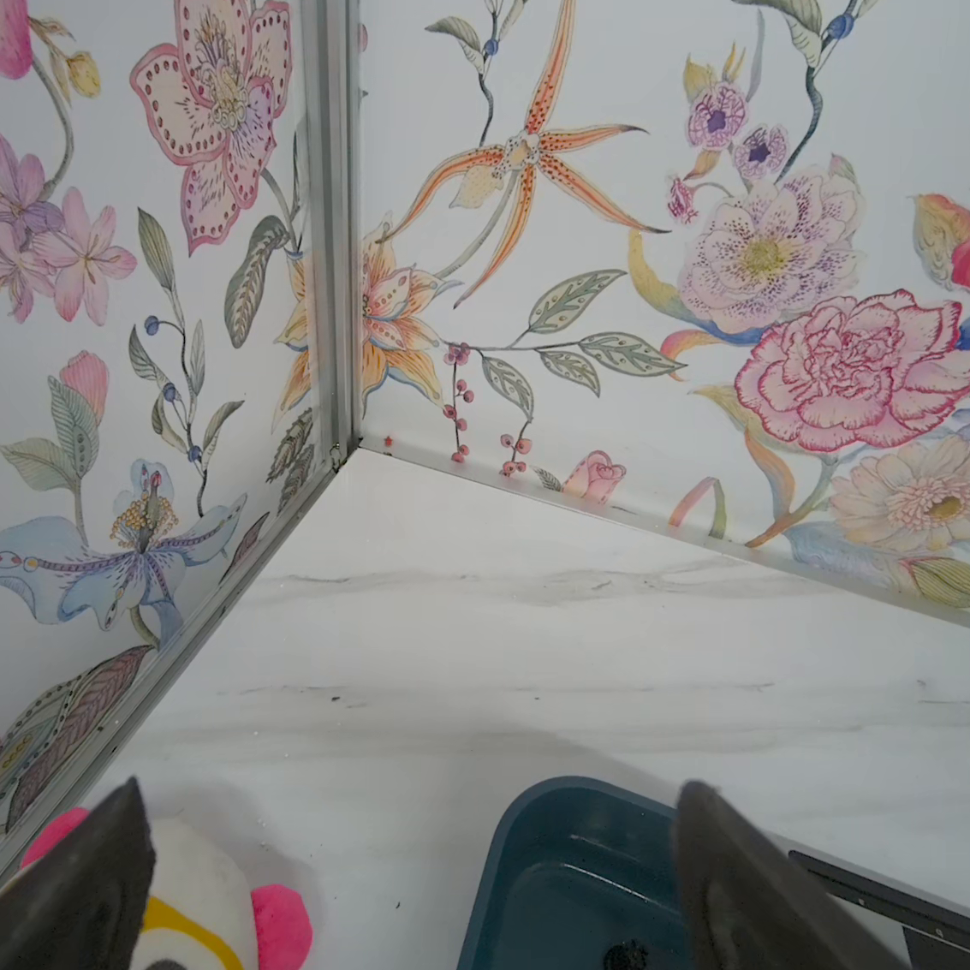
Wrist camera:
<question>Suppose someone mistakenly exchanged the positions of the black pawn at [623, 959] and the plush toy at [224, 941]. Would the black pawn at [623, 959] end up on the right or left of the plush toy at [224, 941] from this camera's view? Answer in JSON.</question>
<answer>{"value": "left"}</answer>
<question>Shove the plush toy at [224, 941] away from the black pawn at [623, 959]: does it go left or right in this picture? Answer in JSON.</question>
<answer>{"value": "left"}</answer>
